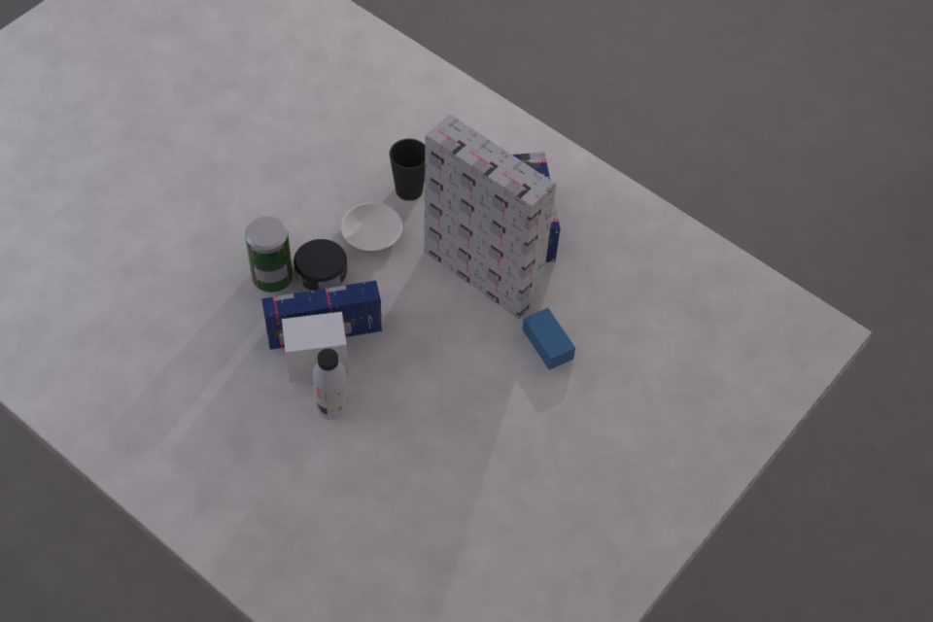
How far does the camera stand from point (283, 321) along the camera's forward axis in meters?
2.086

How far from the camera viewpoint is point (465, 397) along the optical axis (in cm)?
212.3

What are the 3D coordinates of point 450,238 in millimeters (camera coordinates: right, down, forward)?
(-25, -114, 2186)

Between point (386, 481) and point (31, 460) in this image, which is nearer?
point (386, 481)

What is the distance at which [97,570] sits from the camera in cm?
276.5

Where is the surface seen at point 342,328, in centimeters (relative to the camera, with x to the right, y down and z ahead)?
(-18.6, 2.6, 208.3)

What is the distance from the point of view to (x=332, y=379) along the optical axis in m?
2.007

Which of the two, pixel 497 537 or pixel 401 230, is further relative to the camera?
pixel 401 230

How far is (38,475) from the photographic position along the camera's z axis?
287.8 centimetres

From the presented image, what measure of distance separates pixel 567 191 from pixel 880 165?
4.523ft

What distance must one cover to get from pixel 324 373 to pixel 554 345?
1.218 ft

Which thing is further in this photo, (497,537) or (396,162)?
(396,162)

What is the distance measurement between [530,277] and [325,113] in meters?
0.549

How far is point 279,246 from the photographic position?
2.128 meters

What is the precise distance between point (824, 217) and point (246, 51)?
4.991 ft

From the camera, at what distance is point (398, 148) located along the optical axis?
229.2 centimetres

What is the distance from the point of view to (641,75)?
11.730 feet
